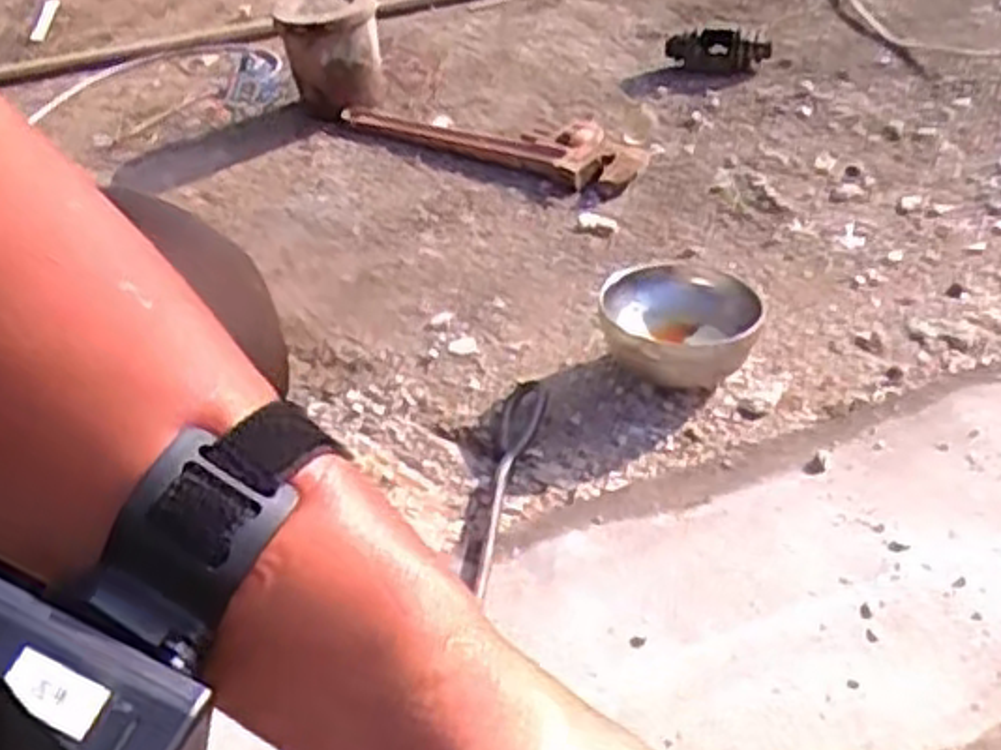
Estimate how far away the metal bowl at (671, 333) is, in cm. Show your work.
Edge pixels: (596, 314), (765, 314)
Actual size ≈ 14.2 cm
Size in the image = 765 - 596 = 169 px
Focal length ≈ 1110 px
Depth = focal length × actual size / size in the image = 1110 × 14.2 / 169 = 93.3 cm
